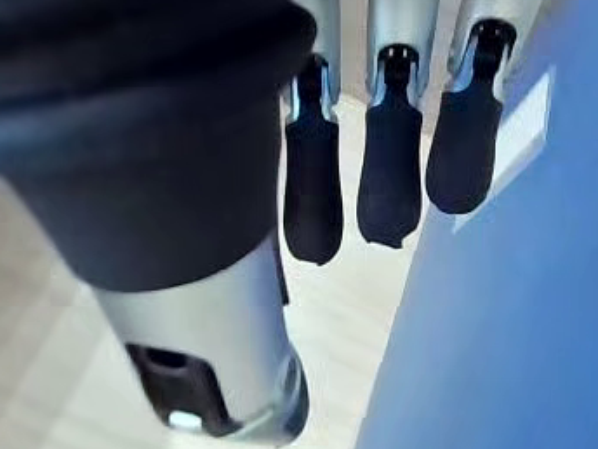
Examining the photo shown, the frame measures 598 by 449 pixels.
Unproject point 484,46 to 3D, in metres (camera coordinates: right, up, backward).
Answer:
(0.043, 0.041, -0.117)

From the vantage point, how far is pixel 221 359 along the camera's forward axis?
78 mm

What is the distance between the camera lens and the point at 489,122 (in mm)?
126

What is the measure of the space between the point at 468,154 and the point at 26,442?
0.37 m

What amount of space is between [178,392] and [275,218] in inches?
1.20

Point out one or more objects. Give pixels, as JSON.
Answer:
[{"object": "blue folder", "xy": [555, 359]}]

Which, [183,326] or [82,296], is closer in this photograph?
[183,326]

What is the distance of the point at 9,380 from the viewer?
376 mm

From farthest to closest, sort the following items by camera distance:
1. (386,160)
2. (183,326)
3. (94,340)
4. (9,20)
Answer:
(94,340) → (386,160) → (183,326) → (9,20)

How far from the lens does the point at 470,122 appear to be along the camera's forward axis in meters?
0.13

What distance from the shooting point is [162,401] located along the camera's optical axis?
0.271ft

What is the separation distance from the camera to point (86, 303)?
15.61 inches

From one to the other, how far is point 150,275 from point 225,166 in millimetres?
17

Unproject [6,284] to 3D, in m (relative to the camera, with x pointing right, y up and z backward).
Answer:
(-0.210, -0.042, -0.386)

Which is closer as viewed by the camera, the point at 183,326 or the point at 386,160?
the point at 183,326

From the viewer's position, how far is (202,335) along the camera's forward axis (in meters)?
0.07

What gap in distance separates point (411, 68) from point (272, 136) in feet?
0.24

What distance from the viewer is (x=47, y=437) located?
0.37 metres
